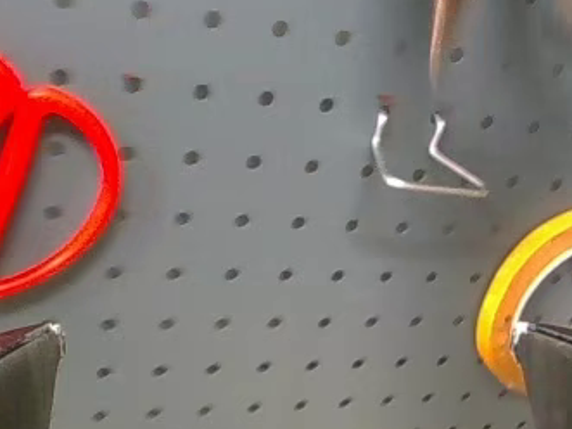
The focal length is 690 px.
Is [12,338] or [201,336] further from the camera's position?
[201,336]

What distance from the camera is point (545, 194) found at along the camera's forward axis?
0.994ft

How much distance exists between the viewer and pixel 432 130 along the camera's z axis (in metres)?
0.272

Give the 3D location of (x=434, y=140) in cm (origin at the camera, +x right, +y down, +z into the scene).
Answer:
(5.7, -2.8, 27.3)

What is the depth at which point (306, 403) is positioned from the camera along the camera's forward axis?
0.313m

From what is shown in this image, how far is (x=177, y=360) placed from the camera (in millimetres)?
281

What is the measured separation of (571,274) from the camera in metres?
0.327

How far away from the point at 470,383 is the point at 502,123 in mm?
133

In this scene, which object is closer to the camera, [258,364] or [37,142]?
[37,142]

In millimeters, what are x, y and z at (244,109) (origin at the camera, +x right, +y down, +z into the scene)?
(-15, -36, 244)

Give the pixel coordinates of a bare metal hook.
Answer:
(438,189)

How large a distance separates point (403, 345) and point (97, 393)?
139 mm

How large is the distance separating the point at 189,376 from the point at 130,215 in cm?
8.1

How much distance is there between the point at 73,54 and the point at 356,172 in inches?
4.44

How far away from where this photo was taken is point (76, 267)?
24.8 cm

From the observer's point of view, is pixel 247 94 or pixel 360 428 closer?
pixel 247 94

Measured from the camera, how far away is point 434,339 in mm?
319

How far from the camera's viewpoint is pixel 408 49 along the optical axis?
255mm
